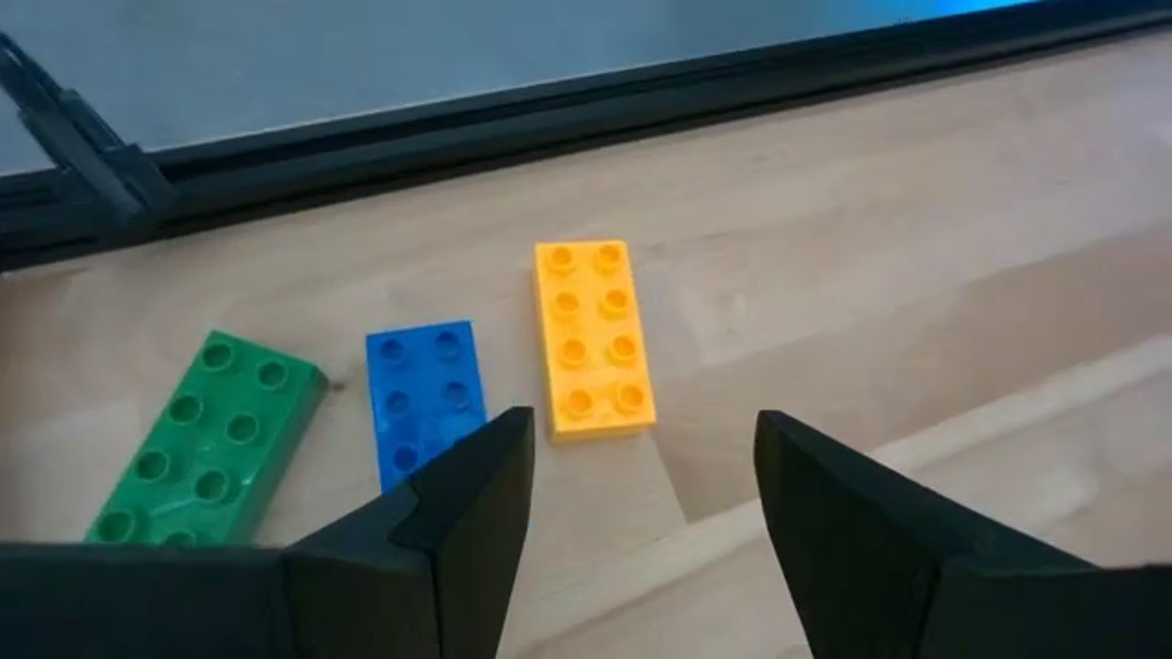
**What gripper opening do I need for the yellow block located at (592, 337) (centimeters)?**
3.2 cm

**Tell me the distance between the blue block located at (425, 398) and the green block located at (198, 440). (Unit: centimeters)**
6.1 cm

